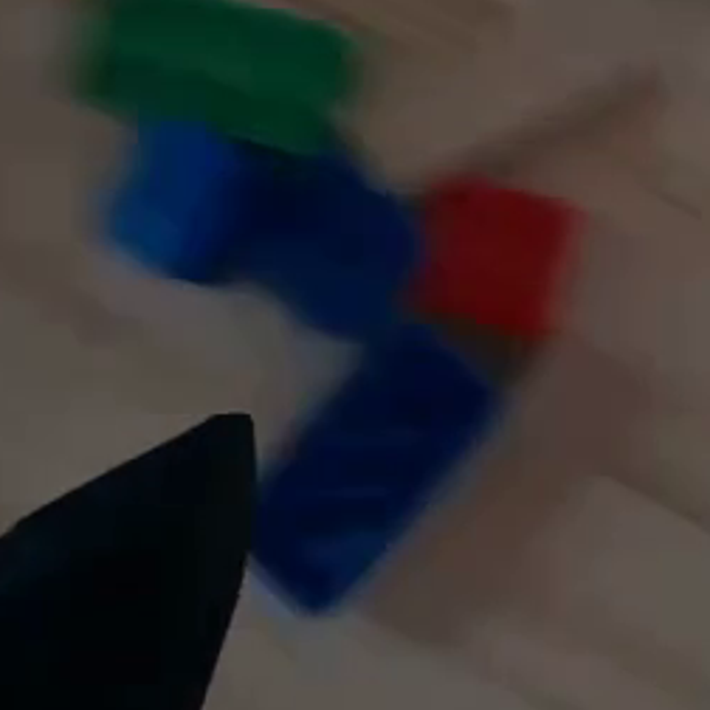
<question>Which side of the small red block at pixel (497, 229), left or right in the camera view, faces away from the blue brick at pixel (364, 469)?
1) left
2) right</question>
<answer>2)</answer>
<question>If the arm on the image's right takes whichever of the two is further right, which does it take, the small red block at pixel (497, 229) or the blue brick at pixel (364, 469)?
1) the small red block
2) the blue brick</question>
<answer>1)</answer>
